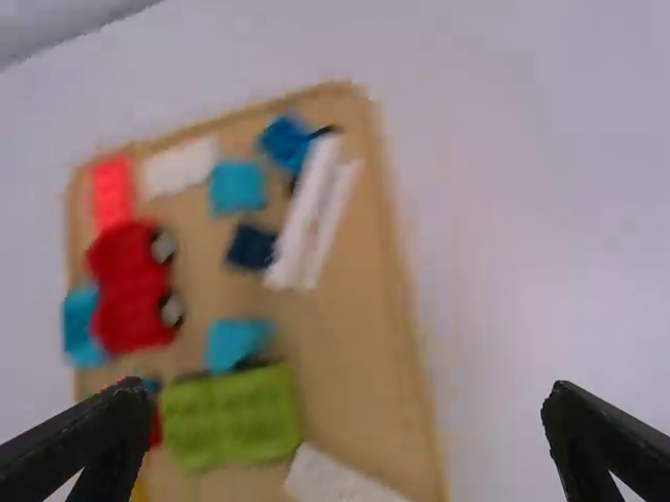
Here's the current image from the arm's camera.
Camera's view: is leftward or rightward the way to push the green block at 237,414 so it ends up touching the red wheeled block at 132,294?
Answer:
Leftward.
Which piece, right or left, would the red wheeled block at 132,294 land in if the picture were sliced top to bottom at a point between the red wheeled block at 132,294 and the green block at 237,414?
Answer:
Left.
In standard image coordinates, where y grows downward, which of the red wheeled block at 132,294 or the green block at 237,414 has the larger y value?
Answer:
The green block.
